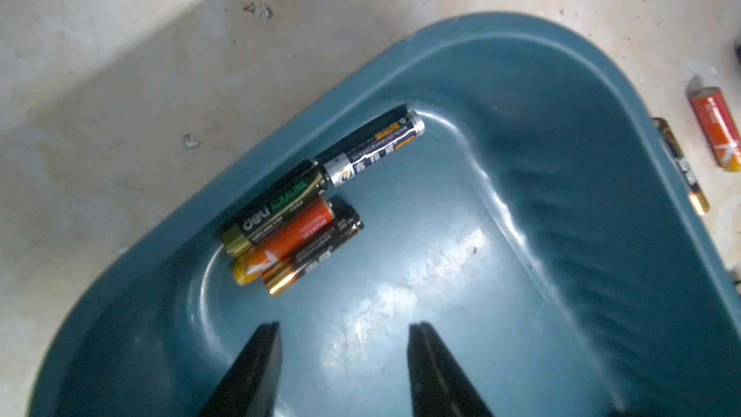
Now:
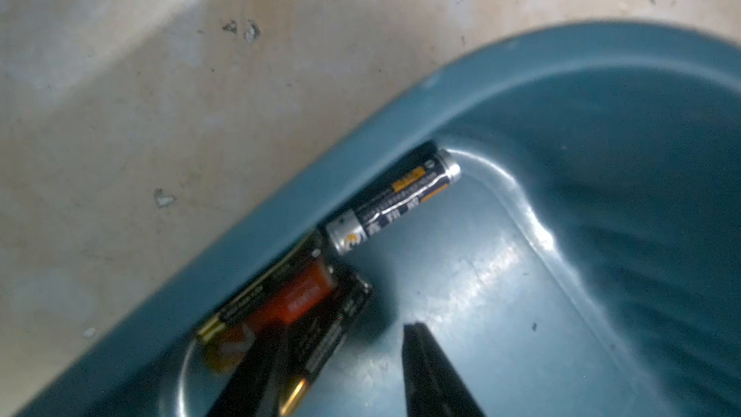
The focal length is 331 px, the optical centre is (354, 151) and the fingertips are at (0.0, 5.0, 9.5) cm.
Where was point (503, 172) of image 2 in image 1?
[456, 131]
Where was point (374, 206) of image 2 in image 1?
[361, 150]
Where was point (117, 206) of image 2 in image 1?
[151, 147]
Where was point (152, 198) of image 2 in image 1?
[181, 142]
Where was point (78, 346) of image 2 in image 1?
[111, 260]
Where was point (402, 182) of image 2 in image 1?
[382, 133]
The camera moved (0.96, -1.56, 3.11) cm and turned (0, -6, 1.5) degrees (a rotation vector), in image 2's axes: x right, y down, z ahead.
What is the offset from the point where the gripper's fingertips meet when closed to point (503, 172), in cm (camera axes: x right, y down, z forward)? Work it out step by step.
Match in image 1: (456, 131)
Lens distortion: small, but non-square pixels can throw off triangulation
Estimated depth ~ 11.0 cm
Right of the camera = (x - centre x) * depth / focal length = (503 - 354) * 11.0 / 331 = 5.0 cm
Down from the camera = (y - centre y) * depth / focal length = (172 - 151) * 11.0 / 331 = 0.7 cm
From the fingertips = (right, down, depth) - fingertips = (5.0, 0.7, 11.0) - (0.0, 5.0, 9.5) = (5.0, -4.3, 1.5) cm
Would closing now pinch that exact spot? no
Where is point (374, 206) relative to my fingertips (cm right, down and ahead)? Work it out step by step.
Match in image 1: (361, 150)
Lens distortion: small
Corrected for the turn = (361, 150) rotated by (0, 6, -1.5) degrees = (396, 149)
Disparity in y = 149 - 206 = -57 px
Pixels from centre = 149 - 151 = -2 px
Depth = (focal length * move down - pixels from centre * move ahead) / disparity = (331 * (-1.56) - (-2) * 3.11) / (-57) = (-516.36 - (-6.22)) / (-57) = -510.14 / (-57) = 8.9 cm
Right of the camera = (x - centre x) * depth / focal length = (374 - 354) * 8.9 / 331 = 0.5 cm
Down from the camera = (y - centre y) * depth / focal length = (206 - 151) * 8.9 / 331 = 1.5 cm
From the fingertips = (right, down, depth) - fingertips = (0.5, 1.5, 8.9) - (0.0, 5.0, 9.5) = (0.5, -3.5, -0.6) cm
Would closing now pinch that exact spot? no
